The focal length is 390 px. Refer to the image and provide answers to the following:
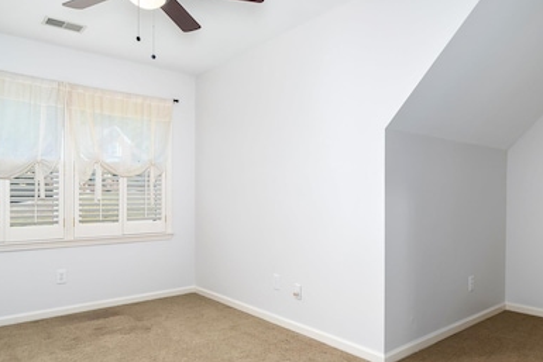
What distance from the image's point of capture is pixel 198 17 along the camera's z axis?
10.8ft

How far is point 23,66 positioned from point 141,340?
2.77m

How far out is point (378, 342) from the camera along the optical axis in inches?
105

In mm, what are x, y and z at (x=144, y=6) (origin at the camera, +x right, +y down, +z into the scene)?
(-790, -1096, 2598)

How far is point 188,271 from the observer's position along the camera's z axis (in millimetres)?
4816

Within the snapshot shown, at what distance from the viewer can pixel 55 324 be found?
3.68 meters

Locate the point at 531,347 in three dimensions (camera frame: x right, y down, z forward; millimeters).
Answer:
(2078, 1332, 2917)

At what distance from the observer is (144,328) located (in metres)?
3.53

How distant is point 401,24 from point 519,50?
0.90 m

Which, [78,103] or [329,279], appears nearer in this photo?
[329,279]

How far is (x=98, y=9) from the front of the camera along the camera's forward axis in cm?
326

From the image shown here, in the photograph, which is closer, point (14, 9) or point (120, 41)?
point (14, 9)

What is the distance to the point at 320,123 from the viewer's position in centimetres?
324

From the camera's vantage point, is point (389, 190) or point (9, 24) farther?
point (9, 24)

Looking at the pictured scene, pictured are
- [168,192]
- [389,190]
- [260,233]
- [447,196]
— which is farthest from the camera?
[168,192]

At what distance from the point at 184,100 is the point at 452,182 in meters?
3.20

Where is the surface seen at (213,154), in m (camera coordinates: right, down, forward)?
(-0.65, -0.30, 4.58)

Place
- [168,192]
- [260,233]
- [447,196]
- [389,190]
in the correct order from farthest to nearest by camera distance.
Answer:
[168,192] > [260,233] > [447,196] > [389,190]

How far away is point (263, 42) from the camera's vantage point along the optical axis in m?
3.86

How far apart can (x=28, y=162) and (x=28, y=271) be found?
1.03m

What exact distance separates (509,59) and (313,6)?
4.96ft

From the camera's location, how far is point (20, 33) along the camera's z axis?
382 cm

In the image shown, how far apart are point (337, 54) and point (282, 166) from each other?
1091 millimetres
